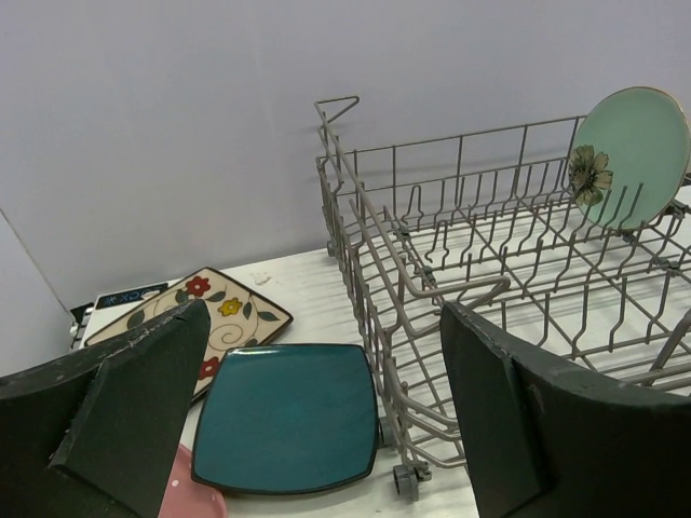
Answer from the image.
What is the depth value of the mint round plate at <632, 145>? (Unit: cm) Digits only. 59.2
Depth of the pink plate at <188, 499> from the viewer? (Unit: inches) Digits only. 15.6
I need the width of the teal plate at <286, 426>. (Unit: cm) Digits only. 18.6
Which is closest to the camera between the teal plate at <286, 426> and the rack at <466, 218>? teal plate
